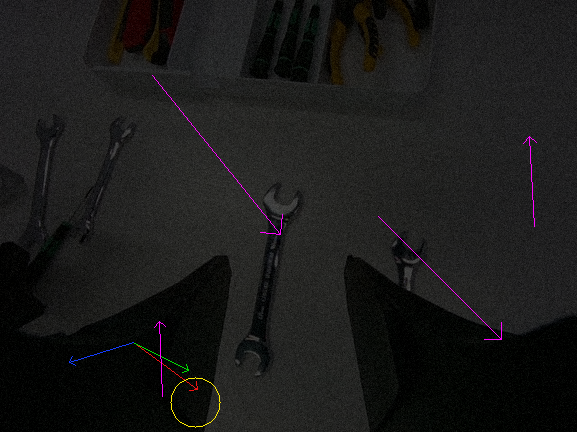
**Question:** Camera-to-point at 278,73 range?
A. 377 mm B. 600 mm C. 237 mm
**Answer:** A

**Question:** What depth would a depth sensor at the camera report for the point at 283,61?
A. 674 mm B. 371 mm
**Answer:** B

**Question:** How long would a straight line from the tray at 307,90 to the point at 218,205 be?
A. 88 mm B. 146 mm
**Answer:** B

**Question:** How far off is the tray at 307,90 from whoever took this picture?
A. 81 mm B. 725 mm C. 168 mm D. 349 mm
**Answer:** D

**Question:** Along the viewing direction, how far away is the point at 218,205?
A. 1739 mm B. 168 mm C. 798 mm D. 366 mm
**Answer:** D

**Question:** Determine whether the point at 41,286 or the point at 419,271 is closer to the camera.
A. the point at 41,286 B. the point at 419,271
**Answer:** B

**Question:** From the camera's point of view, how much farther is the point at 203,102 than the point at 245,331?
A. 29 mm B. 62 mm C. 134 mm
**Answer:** B

